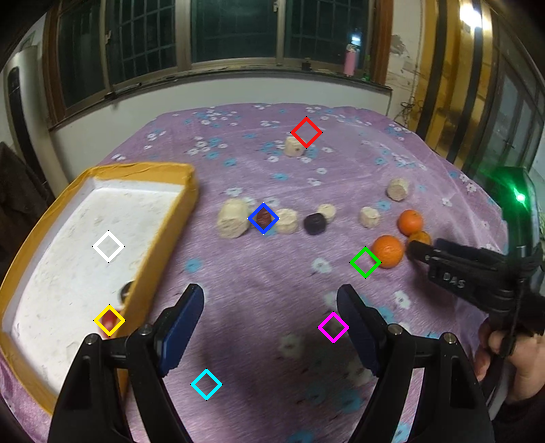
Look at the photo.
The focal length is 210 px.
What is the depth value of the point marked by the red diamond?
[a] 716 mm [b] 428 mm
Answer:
[b] 428 mm
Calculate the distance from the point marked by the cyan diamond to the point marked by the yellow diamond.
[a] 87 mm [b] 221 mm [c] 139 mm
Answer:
[a] 87 mm
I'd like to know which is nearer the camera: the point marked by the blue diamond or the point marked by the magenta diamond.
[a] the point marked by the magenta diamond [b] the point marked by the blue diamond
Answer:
[a] the point marked by the magenta diamond
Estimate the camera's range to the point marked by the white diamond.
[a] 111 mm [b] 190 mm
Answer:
[b] 190 mm
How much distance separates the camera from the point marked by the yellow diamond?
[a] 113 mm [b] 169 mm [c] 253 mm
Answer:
[a] 113 mm
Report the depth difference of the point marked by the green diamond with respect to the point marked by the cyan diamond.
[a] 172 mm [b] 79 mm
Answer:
[b] 79 mm
